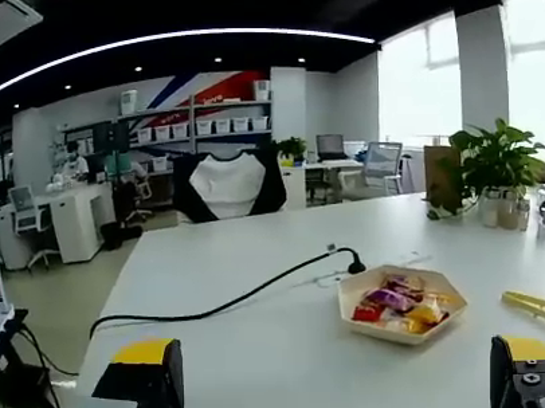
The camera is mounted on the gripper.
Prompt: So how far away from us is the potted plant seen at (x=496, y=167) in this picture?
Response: 68.3 cm

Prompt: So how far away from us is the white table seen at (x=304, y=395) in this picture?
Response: 26.5 cm

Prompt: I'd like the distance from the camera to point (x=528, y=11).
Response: 127.8 cm

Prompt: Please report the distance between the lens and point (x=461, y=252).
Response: 56.1 cm

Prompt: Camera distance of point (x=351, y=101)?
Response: 467.0 cm

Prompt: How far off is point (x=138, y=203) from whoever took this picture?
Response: 454.5 cm

